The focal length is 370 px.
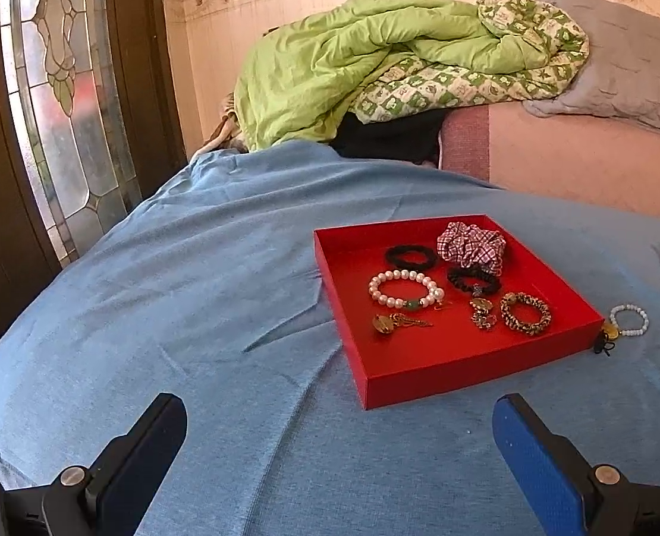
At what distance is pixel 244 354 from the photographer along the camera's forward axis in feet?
1.011

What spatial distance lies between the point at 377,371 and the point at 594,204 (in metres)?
0.661

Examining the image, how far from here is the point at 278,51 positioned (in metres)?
0.759

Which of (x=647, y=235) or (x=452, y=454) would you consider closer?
(x=452, y=454)

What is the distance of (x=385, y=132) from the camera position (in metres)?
0.766

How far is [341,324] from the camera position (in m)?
0.310

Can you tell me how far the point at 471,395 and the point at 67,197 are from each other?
3.303 feet

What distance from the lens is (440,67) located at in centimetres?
69.1

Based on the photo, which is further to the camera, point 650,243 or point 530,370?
point 650,243

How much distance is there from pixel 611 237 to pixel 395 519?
0.551 m

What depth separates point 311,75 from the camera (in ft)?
2.388

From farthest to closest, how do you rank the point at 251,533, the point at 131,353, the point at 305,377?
1. the point at 131,353
2. the point at 305,377
3. the point at 251,533

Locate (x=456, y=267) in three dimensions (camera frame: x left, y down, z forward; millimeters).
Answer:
(-148, -1, 410)

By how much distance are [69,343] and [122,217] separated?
77.3 centimetres

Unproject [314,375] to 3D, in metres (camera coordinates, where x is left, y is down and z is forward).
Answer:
(0.012, 0.086, 0.284)

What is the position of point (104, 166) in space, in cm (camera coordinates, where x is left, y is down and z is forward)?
(65.1, -30.4, 88.6)

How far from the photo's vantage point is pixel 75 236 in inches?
32.23

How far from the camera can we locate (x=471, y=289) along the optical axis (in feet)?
1.183

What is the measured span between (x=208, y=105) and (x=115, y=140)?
39.2cm

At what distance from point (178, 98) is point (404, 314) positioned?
44.86 inches

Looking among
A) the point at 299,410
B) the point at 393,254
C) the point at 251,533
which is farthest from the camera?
the point at 393,254

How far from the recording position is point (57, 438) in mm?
228

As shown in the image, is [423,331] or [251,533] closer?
[251,533]
